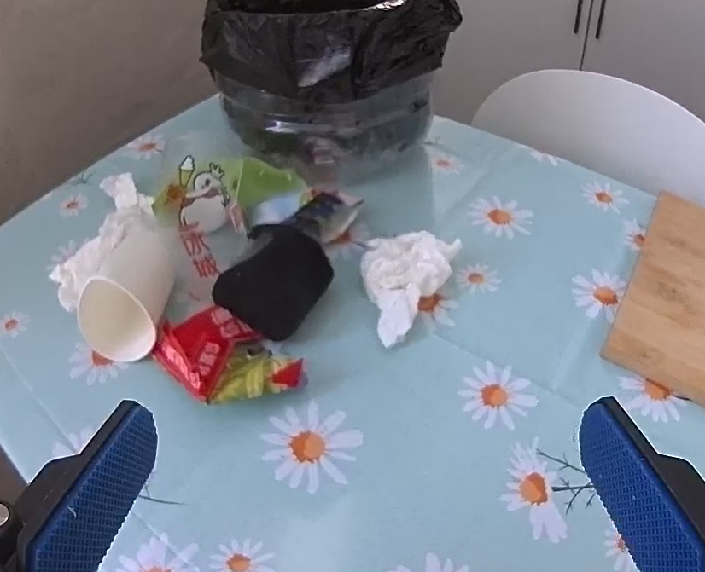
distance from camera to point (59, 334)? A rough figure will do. 40 cm.
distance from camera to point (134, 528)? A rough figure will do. 29 cm.
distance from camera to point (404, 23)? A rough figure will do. 40 cm.
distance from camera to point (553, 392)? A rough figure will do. 35 cm.
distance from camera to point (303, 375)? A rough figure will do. 35 cm.
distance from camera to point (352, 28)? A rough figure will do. 39 cm.
